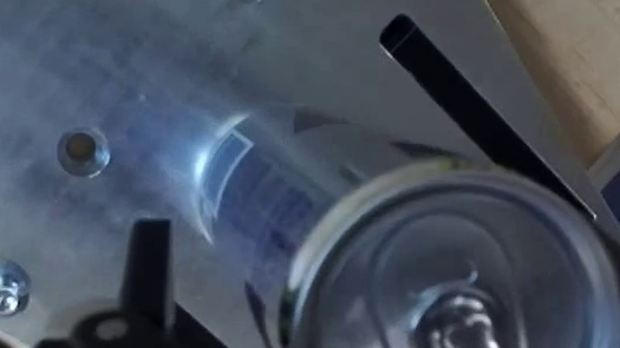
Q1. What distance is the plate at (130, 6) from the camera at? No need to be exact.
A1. 25 cm

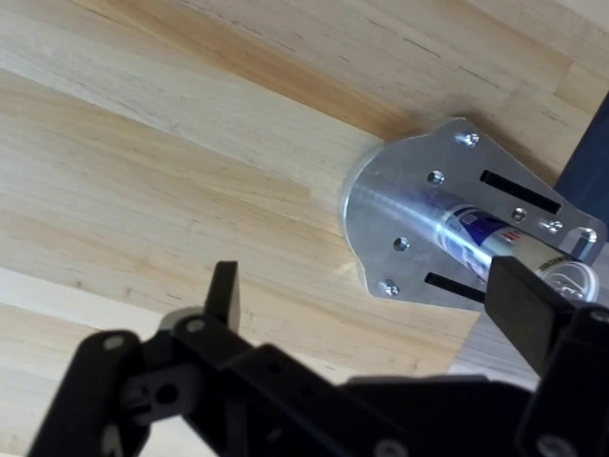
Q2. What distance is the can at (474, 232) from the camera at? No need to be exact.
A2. 41 cm

